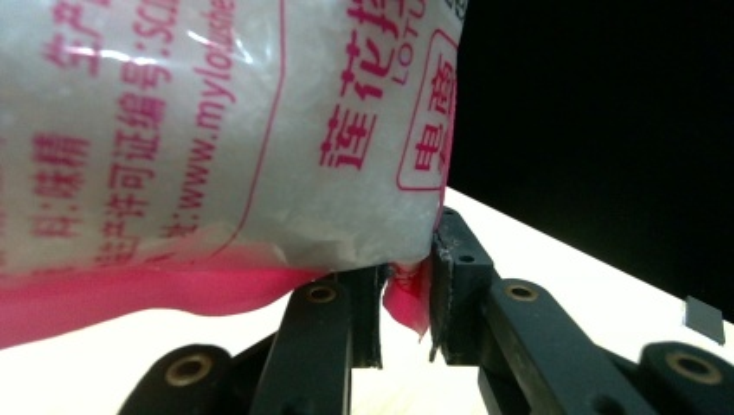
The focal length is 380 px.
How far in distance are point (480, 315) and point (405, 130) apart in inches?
1.59

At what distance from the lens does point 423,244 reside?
0.261ft

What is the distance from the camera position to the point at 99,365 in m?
0.142

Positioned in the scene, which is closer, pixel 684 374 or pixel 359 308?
pixel 684 374

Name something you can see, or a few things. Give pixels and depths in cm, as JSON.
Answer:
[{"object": "bag", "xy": [217, 130], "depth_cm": 4.6}]

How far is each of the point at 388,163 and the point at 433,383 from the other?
0.132 meters

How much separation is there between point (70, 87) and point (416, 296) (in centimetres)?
7.5

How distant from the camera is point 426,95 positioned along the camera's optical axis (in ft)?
0.209

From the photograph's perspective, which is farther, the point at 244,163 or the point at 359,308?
the point at 359,308

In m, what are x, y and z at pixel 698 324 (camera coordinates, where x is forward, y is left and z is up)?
(0.230, -0.206, -0.073)

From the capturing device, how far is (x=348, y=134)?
0.189ft

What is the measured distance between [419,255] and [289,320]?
3.1 cm

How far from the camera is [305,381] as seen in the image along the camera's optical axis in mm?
51

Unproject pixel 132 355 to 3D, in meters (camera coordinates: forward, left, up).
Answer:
(0.148, 0.093, -0.060)

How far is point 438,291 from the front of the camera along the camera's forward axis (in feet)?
0.264

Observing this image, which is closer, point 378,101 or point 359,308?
point 378,101

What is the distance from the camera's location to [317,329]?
0.061m

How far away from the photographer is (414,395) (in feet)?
0.512
